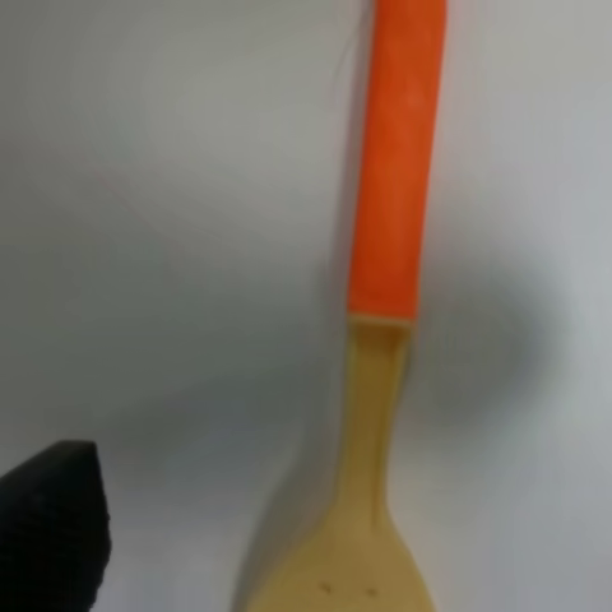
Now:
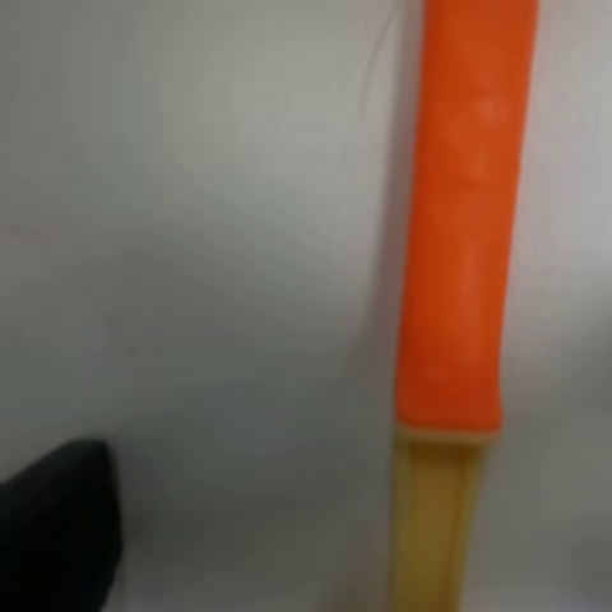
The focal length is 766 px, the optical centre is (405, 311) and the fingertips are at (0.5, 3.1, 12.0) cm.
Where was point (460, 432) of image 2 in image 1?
[391, 318]
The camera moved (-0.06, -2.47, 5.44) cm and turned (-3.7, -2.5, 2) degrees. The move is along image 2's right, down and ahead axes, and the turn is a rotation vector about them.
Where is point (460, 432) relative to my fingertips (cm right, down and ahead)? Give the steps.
Match in image 1: (391, 318)
Lens distortion: small
With the camera's turn undone = (391, 318) rotated by (3.7, 2.5, -2) degrees = (424, 268)
Shift in y = 268 - 432 = -164 px
Pixels from centre = 268 - 311 = -43 px
Depth = (focal length × move down - pixels from centre × move ahead) / shift = (766 × (-2.47) - (-43) × 5.44) / (-164) = (-1892.02 - (-233.92)) / (-164) = -1658.1 / (-164) = 10.1 cm
Right of the camera = (x - centre x) × depth / focal length = (460 - 405) × 10.1 / 766 = 0.7 cm
Down from the camera = (y - centre y) × depth / focal length = (432 - 311) × 10.1 / 766 = 1.6 cm
Offset = (right, down, depth) - fingertips = (0.7, 1.6, 10.1) - (0.5, 3.1, 12.0) = (0.2, -1.5, -1.9) cm
Would closing now pinch that exact spot? no
